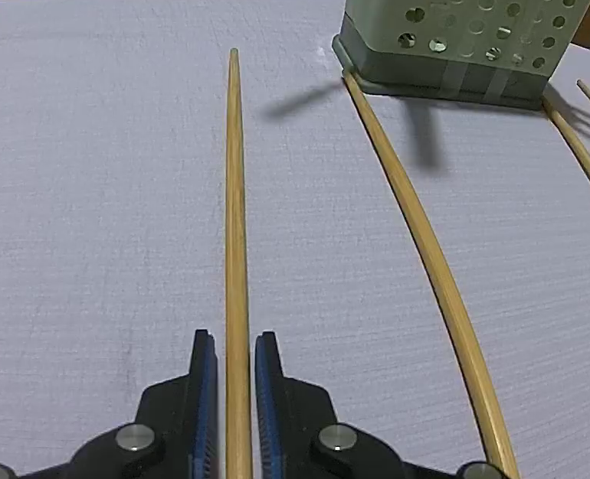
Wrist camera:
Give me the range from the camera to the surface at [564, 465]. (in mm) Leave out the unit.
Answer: 122
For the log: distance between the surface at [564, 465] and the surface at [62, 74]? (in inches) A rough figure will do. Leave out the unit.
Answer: 11
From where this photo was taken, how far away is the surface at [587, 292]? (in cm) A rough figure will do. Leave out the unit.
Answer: 17
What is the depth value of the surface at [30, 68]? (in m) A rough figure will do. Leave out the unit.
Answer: 0.20
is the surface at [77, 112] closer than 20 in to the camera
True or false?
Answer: true
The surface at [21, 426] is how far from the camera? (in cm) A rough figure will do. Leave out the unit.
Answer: 10
